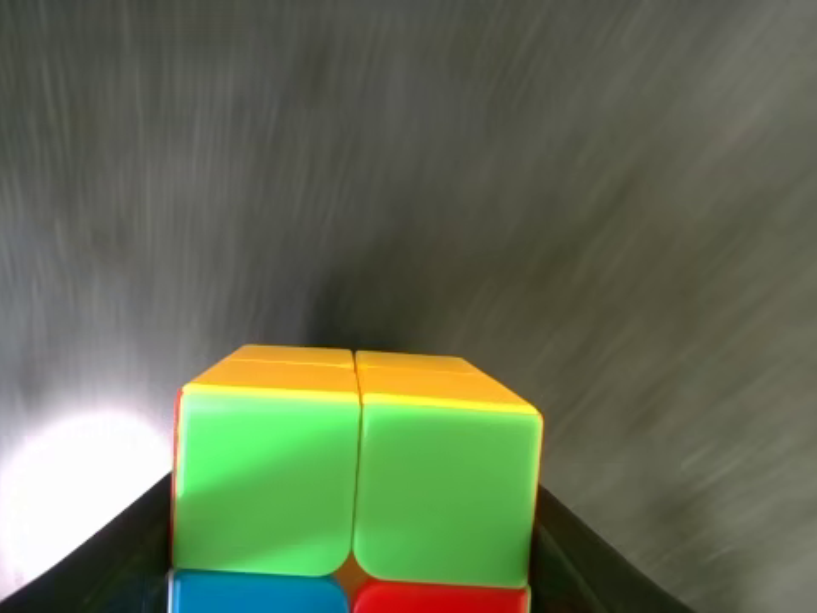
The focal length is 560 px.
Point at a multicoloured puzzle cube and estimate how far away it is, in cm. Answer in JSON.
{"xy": [356, 458], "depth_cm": 7.4}
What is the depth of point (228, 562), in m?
0.07
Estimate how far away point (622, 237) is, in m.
0.18
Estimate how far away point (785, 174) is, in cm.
18.2
